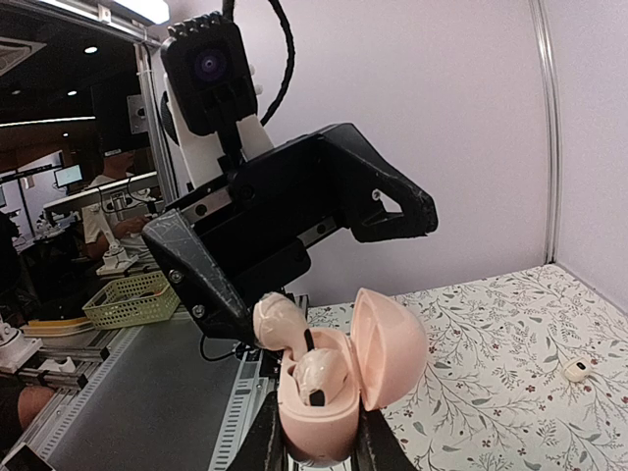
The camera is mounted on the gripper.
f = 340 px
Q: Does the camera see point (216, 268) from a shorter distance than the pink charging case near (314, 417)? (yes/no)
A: No.
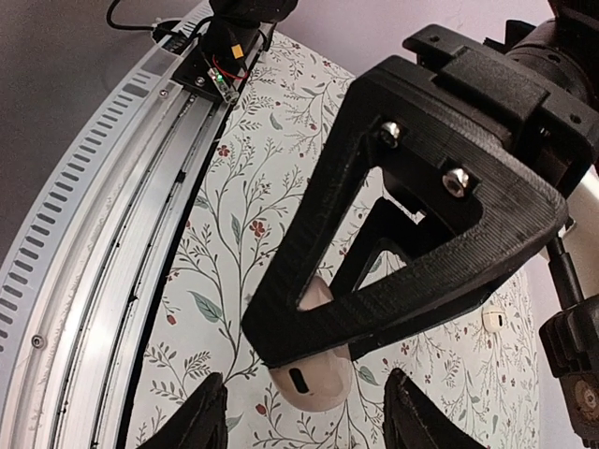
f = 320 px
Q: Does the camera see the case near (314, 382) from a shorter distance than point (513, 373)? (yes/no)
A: Yes.
